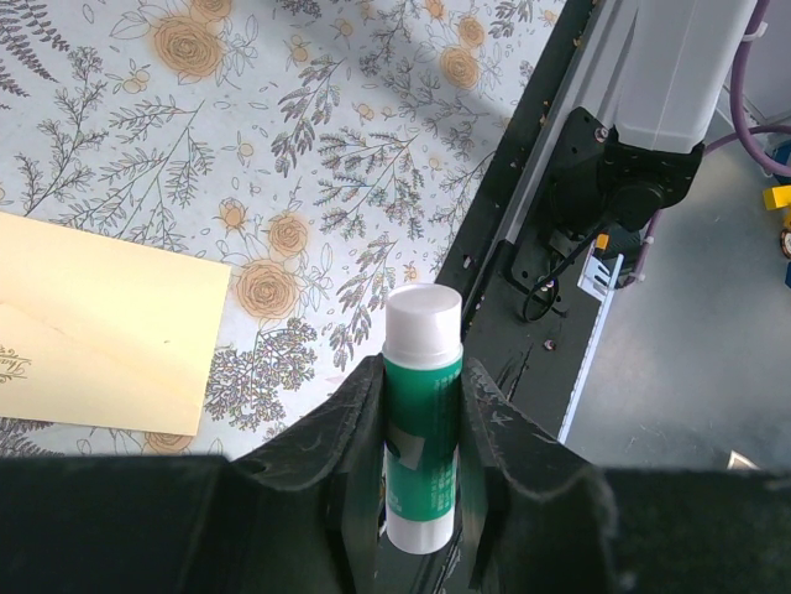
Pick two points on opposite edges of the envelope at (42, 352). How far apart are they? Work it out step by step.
Physical span ≈ 10.8 cm
Edge pixels: (29, 419), (67, 229)
Apparent span = sqrt((67 - 29)^2 + (419 - 229)^2) = 194 px
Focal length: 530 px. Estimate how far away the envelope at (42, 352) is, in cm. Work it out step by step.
Distance from the camera = focal length * physical span / apparent span = 530 * 10.8 / 194 = 29.5 cm
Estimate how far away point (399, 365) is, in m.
0.124
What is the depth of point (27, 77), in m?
0.310
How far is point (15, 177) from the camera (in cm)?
30.1
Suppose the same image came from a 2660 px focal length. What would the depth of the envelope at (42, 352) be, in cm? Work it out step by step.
Distance from the camera = focal length * physical span / apparent span = 2660 * 10.8 / 194 = 148.1 cm
